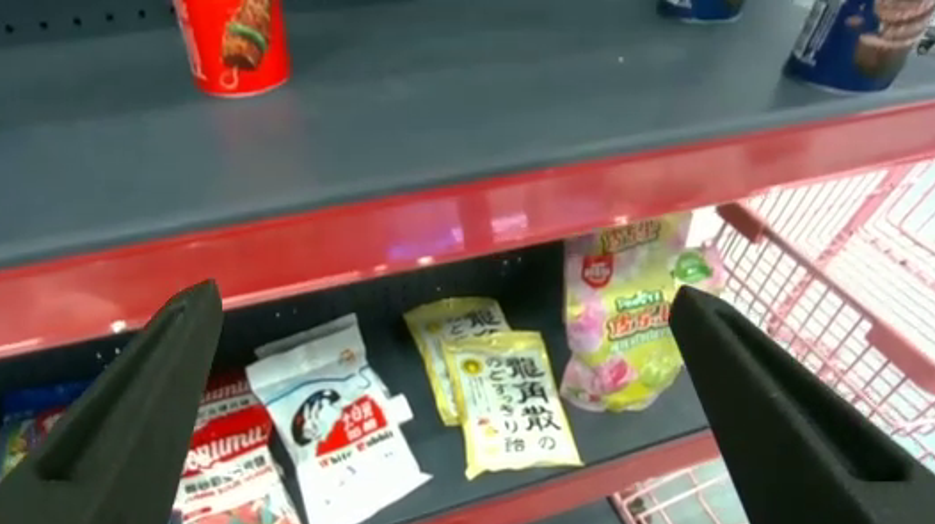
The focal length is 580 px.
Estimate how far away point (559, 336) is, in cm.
78.2
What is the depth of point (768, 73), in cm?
39.7
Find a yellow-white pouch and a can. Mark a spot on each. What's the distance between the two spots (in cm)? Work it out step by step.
Yellow-white pouch: at (516, 423), depth ≈ 66.7 cm
Can: at (231, 27), depth ≈ 35.5 cm
Difference across the image ≈ 37.5 cm
Depth difference = 66.7 - 35.5 = 31.2 cm
Distance = sqrt(difference across the image^2 + depth difference^2) = sqrt(37.5^2 + 31.2^2) = 48.8 cm
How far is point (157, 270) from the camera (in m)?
0.285
